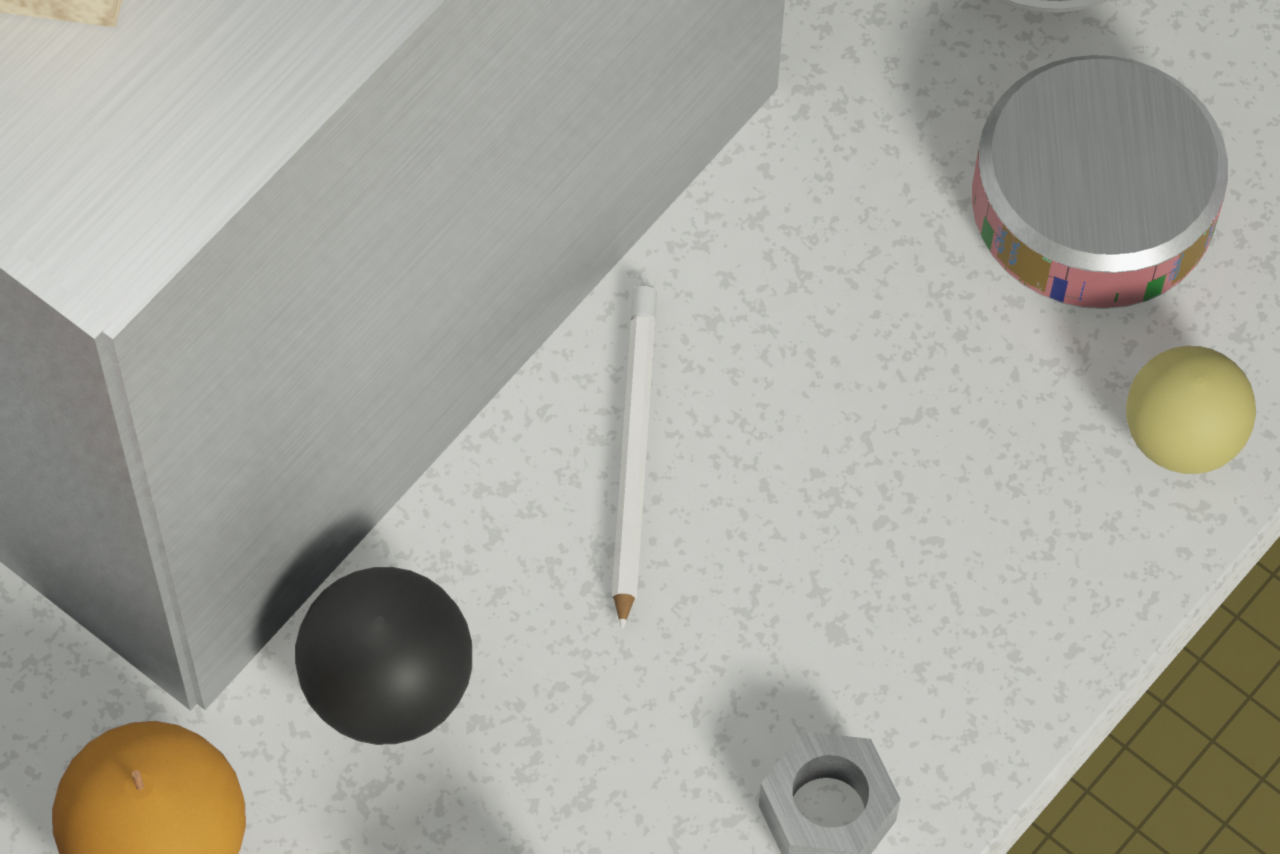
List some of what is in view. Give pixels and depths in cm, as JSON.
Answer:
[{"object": "nut", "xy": [842, 766], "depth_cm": 120.5}, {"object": "pencil", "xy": [634, 450], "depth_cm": 125.9}]

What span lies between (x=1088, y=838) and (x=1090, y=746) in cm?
67.1

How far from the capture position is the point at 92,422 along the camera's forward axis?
105.0cm

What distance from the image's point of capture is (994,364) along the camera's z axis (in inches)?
50.52

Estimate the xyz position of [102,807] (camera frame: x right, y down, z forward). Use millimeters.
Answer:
(-164, 116, 1153)

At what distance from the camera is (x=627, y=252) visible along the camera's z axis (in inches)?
51.22

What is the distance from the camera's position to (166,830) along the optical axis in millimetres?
1151

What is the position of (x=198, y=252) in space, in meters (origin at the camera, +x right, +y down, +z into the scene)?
(-0.117, -0.046, 1.002)

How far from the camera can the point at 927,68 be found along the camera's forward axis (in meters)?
1.335

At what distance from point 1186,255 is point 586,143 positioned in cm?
21.7

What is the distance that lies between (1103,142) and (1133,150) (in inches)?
0.41

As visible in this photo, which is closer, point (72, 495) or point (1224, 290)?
point (72, 495)

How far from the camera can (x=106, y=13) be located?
1026mm

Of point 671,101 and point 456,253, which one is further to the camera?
point 671,101

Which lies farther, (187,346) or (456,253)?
(456,253)

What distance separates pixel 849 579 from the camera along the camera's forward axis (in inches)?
49.11

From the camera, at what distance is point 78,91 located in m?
1.023

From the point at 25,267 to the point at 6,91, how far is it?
0.055 m
